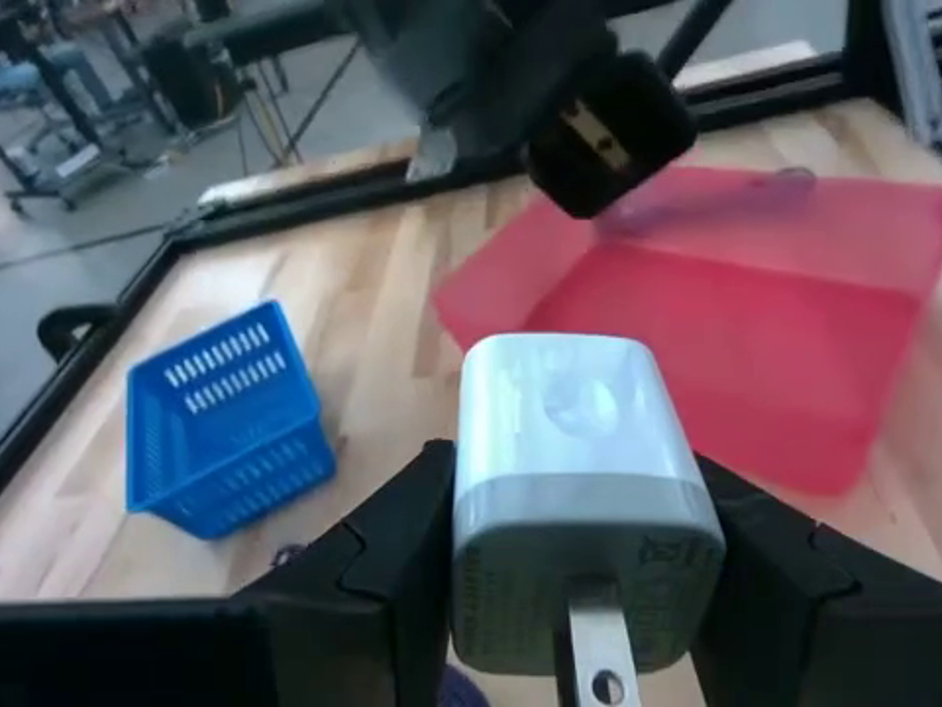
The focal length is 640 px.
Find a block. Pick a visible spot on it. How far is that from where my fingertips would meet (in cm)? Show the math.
Where the fingertips would meet: pixel (561, 470), depth ≈ 11.0 cm
Block: pixel (575, 462), depth ≈ 7.6 cm
Ahead = object depth - fingertip depth = 7.6 - 11.0 = -3.4 cm
Right of the fingertips ≈ -0.1 cm
Down from the fingertips ≈ -0.7 cm
Straight-line distance = √(ahead² + right² + down²) = √((-3.4)² + (-0.1)² + (-0.7)²) = 3.5 cm
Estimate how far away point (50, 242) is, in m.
3.239
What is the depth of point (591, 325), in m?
0.437
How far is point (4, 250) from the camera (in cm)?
332.7
